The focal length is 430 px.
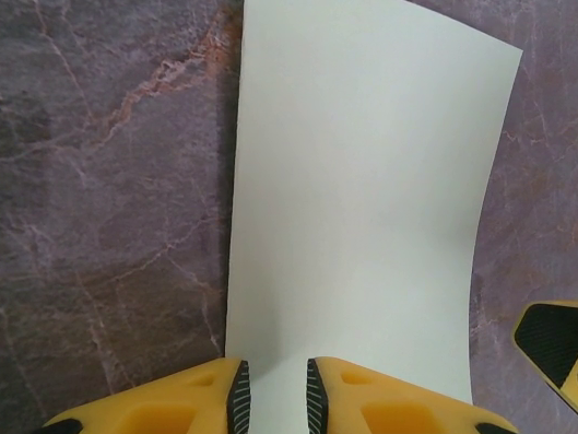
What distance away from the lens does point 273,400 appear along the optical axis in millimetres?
101

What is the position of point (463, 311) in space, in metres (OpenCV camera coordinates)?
(0.060, 0.032, 0.150)

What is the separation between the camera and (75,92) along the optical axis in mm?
68

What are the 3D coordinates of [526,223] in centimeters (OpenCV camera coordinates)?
(9.4, 0.3, 17.4)

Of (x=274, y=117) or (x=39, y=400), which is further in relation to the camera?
(x=274, y=117)

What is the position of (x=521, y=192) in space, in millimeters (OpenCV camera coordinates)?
(90, -9, 169)

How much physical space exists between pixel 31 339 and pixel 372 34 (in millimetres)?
99

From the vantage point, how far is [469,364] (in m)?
0.157

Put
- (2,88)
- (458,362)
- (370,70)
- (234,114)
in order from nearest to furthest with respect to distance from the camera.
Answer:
(2,88) < (234,114) < (370,70) < (458,362)

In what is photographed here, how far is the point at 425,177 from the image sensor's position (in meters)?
0.128

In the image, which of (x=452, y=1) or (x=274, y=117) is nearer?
(x=274, y=117)

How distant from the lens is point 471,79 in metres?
0.138

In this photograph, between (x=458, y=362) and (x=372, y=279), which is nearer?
(x=372, y=279)

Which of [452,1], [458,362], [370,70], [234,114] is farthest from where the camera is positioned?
[458,362]

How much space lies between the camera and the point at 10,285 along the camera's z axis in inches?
2.57

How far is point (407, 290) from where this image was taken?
0.128m

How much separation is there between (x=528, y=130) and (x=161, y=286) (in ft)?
0.497

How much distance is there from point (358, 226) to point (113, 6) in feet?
0.241

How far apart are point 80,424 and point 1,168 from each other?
0.040 meters

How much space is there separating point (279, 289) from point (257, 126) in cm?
3.7

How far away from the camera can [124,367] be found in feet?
0.256

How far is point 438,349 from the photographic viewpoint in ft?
0.468

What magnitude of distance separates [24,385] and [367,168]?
0.284ft
